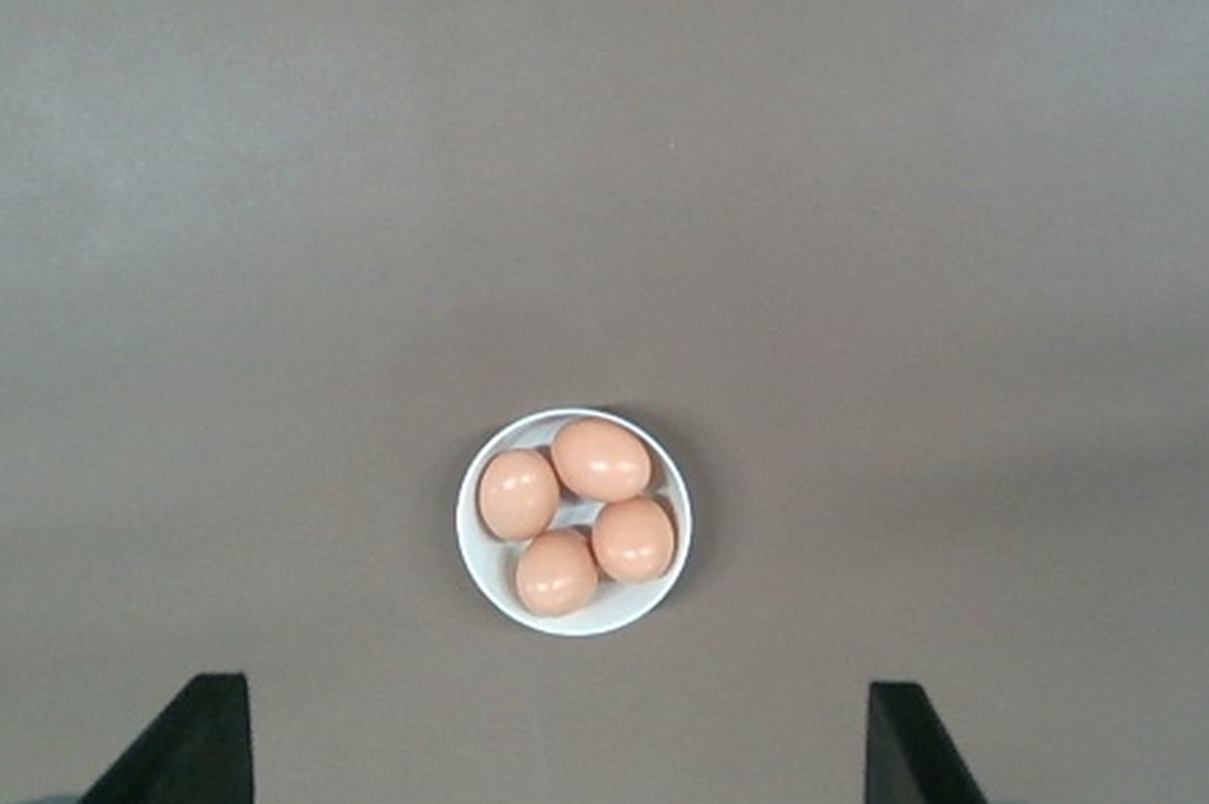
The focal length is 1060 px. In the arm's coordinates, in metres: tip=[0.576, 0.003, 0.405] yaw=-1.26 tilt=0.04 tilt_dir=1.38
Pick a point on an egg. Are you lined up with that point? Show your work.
Egg: at (604, 465)
Where the gripper would land: (635, 360)
Error right in the picture ≈ -0.014 m
Error up in the picture ≈ -0.048 m
Picture right, in the arm's axes = (cos(yaw), sin(yaw)) = (cos(-1.26), sin(-1.26)) = (0.306, -0.952)
Picture up, in the arm's axes = (-sin(yaw), cos(yaw)) = (0.952, 0.306)
Move = error right × picture right + error up × picture up = -0.014 × (0.306, -0.952) + (-0.048) × (0.952, 0.306) = (-0.050, -0.001) m
Goal = tip + move = (0.576, 0.003) + (-0.050, -0.001) = (0.526, 0.002) m
Distance to move = √((-0.050)² + (-0.001)²) = 0.050 m
Lined up (within 0.02 m)? 0.050 ≥ 0.02, so no
